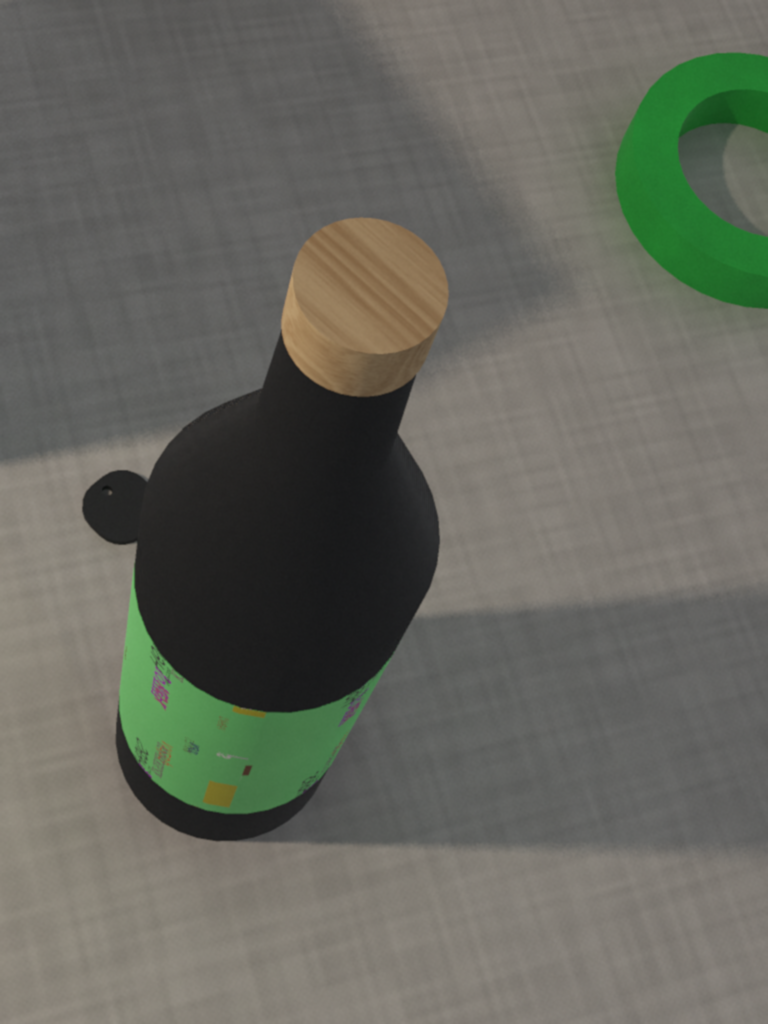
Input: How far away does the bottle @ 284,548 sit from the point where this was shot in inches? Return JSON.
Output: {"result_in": 14.7}
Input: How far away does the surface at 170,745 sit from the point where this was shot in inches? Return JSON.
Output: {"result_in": 19.2}
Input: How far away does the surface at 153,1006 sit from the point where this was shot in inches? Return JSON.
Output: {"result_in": 21.3}
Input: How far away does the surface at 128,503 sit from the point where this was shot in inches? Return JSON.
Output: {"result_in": 23.9}
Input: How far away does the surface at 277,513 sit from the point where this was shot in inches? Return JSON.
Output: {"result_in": 14.5}
